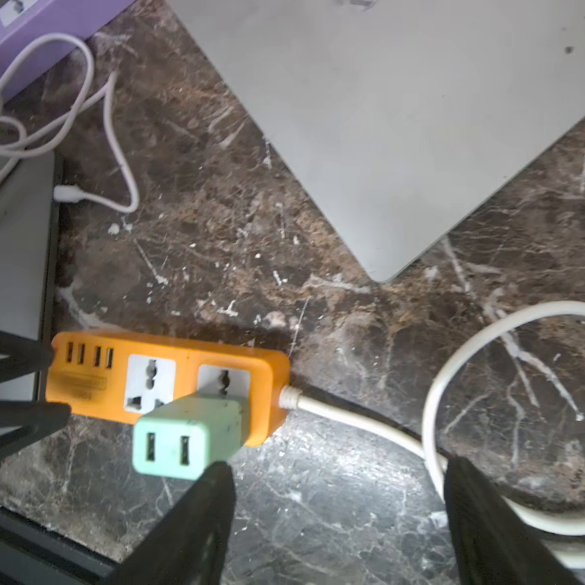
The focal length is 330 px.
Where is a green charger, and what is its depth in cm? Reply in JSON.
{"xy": [192, 433], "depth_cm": 15.2}
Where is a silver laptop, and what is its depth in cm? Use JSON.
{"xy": [407, 100], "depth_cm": 20.6}
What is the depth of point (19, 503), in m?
0.255
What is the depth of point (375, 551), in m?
0.209
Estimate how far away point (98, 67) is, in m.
0.263
